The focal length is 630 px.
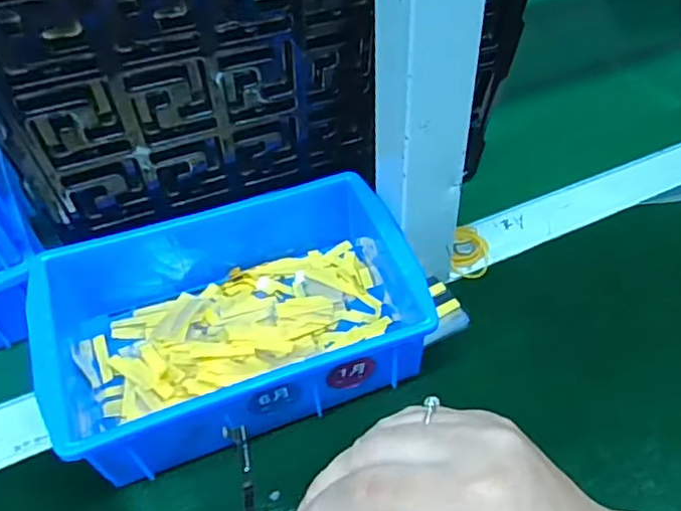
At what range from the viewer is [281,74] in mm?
359

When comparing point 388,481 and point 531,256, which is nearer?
point 388,481

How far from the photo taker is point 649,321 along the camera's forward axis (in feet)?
1.336

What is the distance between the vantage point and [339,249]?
0.448 meters

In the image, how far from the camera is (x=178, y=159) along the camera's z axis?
382 mm

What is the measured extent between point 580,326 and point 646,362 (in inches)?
1.95

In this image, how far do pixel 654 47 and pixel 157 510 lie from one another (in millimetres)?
834

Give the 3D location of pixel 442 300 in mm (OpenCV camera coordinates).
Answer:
(70, 30, 417)

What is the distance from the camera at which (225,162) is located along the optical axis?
39.9 centimetres

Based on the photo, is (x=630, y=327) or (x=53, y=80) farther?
(x=630, y=327)

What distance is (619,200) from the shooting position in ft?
1.623

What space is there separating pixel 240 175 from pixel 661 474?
313 mm

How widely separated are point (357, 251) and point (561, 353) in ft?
0.514

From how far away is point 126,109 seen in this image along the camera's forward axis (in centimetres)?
33.9

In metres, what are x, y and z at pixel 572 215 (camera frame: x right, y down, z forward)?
(0.187, -0.032, 0.482)

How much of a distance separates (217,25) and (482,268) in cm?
23.6

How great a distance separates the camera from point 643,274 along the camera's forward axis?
0.438 m

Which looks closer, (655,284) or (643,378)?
(643,378)

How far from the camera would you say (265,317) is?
40.7cm

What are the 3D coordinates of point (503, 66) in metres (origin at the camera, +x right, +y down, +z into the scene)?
(0.109, -0.124, 0.409)

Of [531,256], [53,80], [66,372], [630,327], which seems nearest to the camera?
[53,80]

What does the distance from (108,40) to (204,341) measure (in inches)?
6.87

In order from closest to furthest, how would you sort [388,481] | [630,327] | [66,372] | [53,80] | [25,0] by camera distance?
[388,481]
[25,0]
[53,80]
[66,372]
[630,327]
